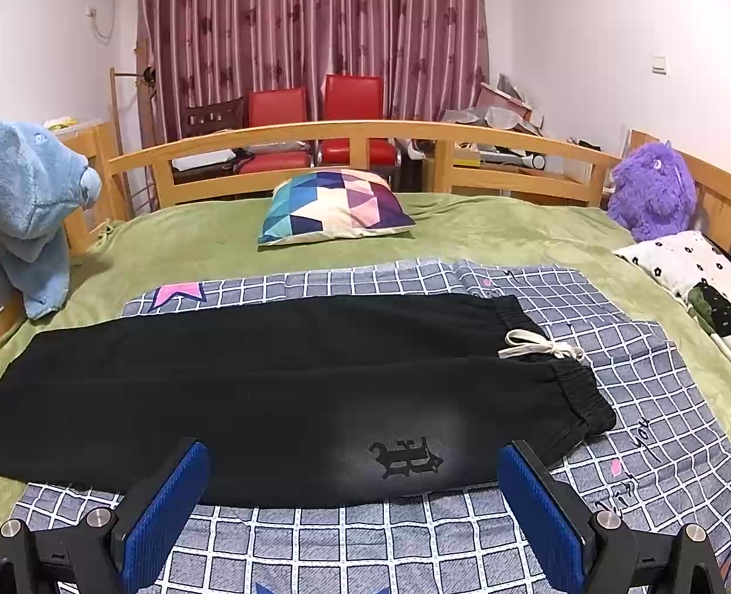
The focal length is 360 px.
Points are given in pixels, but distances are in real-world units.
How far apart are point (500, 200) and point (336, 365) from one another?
919 millimetres

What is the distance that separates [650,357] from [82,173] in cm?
118.2

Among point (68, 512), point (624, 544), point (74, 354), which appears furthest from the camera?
point (74, 354)

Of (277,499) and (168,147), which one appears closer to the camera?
(277,499)

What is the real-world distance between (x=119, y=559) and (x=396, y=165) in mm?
1923

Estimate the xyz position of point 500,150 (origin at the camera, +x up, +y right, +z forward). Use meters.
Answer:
(0.912, 0.817, 1.972)

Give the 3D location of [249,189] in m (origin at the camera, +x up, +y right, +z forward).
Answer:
(0.354, -0.368, 1.082)

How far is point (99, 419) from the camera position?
13.72 inches

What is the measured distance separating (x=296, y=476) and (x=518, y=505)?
283mm

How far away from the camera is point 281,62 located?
1.899m

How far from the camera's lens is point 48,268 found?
0.595 m

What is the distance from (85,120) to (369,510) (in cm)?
214.7

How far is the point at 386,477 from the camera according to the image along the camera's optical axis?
31.9 cm

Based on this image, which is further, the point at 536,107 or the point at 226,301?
the point at 536,107

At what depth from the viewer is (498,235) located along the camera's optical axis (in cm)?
90.3

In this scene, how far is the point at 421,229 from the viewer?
895 mm

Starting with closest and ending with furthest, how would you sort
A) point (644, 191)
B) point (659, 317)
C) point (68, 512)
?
point (68, 512), point (659, 317), point (644, 191)

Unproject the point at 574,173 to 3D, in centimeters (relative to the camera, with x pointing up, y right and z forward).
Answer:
(57.6, 92.3, 134.4)

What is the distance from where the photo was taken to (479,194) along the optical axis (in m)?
1.173

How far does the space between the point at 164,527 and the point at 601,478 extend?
1.392 feet

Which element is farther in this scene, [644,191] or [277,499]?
[644,191]

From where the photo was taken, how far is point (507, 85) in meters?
1.855

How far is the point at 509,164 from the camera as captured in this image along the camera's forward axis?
6.385 feet
